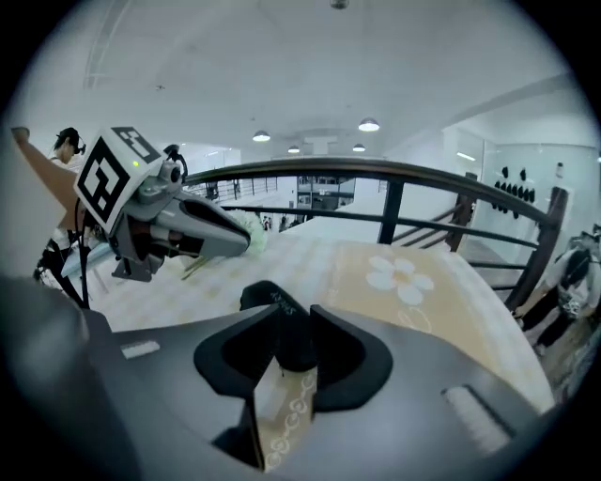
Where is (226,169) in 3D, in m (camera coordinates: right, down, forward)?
(-0.390, -0.359, 0.681)

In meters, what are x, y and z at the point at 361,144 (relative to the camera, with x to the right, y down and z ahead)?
(2.377, -3.500, 4.617)

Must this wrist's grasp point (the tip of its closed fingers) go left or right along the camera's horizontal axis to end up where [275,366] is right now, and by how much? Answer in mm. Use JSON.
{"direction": "left", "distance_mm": 23}

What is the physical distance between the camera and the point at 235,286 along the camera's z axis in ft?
0.93

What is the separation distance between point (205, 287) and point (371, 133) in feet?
19.35

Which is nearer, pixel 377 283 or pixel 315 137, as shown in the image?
pixel 377 283

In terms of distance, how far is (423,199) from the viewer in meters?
1.53

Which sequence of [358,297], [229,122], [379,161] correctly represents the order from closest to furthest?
[358,297], [379,161], [229,122]

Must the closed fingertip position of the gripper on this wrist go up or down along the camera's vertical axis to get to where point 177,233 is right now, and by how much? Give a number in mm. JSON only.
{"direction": "up", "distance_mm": 55}

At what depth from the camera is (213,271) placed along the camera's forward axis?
12.89 inches

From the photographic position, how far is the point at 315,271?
33.3cm

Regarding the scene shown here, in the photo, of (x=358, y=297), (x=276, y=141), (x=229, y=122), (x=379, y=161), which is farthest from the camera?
(x=276, y=141)

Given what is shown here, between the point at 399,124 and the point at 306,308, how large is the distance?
4912mm

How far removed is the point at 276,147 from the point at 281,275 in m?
6.62

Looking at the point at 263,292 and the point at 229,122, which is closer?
the point at 263,292

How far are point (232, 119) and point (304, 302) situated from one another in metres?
5.15

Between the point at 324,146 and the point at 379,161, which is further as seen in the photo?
the point at 324,146

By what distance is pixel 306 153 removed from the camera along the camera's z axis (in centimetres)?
560.6

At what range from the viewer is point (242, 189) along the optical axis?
534.2 cm

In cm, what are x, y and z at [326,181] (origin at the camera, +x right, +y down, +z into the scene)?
(124.5, -244.7, 612.7)

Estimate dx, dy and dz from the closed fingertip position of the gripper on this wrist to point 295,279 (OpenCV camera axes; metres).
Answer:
(-0.001, 0.043, 0.199)

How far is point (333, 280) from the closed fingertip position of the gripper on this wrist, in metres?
0.22

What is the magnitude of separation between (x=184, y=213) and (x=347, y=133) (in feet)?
19.67

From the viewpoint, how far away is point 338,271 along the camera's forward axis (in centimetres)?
33.0

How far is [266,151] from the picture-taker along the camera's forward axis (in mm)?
5759

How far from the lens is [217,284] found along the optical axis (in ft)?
0.93

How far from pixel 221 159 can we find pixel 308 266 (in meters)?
6.37
